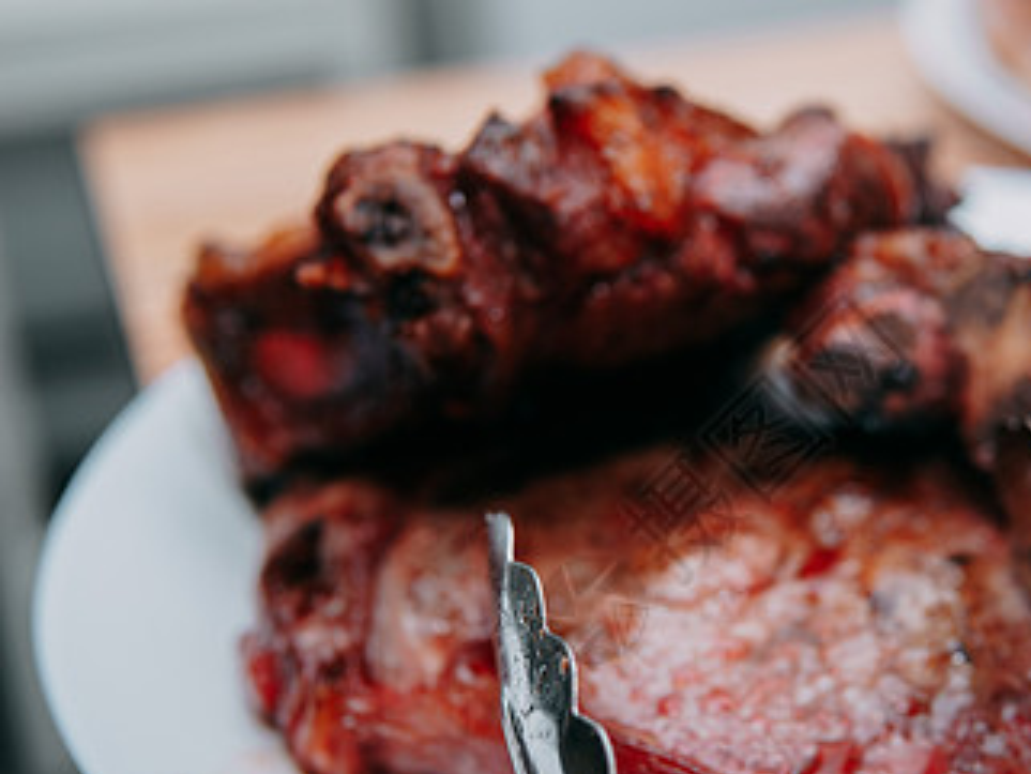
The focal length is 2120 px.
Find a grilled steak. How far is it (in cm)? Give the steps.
Position in the image: (528, 261)
Edges: (207, 358), (920, 152)
Size in pixels = sqrt((920 - 207)**2 + (358 - 152)**2) = 742 px
Real size ~ 15.5 cm
Distance = focal length * real size / size in pixels = 2120 * 15.5 / 742 = 44.3 cm
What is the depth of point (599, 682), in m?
0.413
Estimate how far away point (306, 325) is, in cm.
44.8
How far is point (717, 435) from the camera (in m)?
0.460
